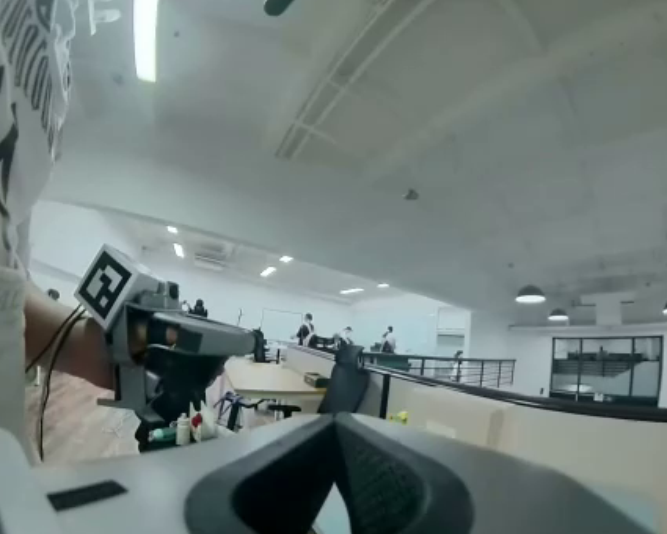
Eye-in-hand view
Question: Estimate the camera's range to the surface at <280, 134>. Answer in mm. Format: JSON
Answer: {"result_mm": 2618}

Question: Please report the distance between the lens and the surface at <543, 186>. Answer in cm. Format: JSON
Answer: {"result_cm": 269.7}

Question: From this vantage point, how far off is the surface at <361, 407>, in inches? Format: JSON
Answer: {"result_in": 55.3}

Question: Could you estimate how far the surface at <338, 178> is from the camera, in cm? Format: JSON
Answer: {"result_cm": 337.0}

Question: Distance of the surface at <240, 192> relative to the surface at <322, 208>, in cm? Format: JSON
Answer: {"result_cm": 110.1}

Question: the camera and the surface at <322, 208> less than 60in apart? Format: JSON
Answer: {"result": false}

